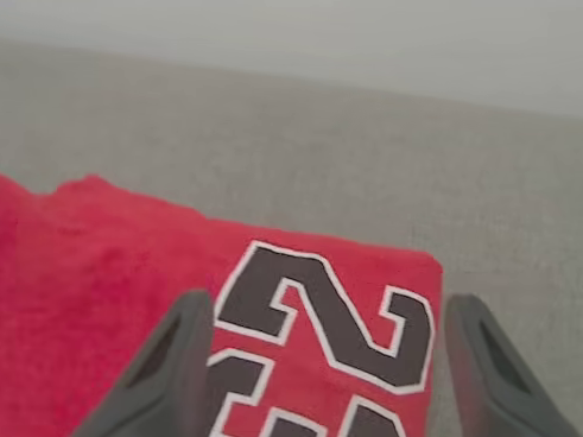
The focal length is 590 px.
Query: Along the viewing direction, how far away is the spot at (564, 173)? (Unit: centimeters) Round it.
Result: 34cm.
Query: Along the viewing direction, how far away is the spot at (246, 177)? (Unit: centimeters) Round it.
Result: 34cm.
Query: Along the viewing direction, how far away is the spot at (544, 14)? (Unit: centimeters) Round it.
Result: 52cm.
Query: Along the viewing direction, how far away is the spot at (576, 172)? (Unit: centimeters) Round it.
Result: 35cm.
